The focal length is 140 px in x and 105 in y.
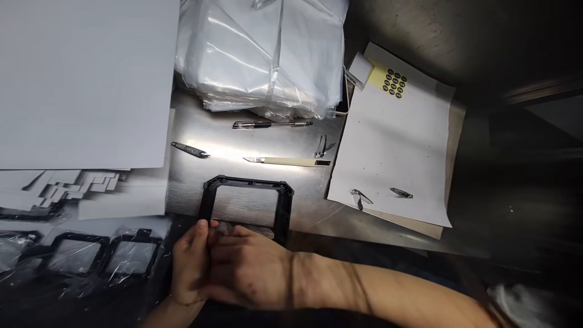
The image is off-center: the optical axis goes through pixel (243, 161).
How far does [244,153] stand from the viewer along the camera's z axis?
23.5 cm

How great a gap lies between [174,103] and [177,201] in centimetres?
20.8

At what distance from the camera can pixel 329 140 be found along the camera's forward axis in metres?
0.279

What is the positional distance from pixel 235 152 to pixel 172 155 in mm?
95

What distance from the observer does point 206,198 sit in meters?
0.204

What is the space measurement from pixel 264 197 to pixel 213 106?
0.659 feet

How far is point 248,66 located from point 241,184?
20.8 centimetres

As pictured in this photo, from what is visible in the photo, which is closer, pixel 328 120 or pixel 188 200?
pixel 188 200

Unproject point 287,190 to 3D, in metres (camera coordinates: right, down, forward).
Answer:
(0.072, 0.064, 0.237)

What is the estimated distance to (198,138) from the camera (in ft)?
0.741

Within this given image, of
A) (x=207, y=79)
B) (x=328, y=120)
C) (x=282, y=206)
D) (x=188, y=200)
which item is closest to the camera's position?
(x=207, y=79)

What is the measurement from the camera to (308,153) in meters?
0.267

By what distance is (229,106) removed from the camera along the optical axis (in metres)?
0.206

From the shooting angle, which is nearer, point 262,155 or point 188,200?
point 188,200

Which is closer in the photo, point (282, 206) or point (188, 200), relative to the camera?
point (188, 200)

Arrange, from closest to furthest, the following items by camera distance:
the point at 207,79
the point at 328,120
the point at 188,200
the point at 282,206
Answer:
the point at 207,79 → the point at 188,200 → the point at 282,206 → the point at 328,120

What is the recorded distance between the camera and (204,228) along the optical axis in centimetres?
18.8

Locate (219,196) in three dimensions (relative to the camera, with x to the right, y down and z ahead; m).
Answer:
(-0.037, 0.072, 0.220)

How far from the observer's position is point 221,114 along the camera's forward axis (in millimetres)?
248

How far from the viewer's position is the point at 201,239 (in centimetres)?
18.2

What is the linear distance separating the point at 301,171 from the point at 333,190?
77 mm

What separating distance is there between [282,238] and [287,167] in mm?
146

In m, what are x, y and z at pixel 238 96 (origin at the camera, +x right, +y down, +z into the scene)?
(-0.007, -0.114, 0.192)
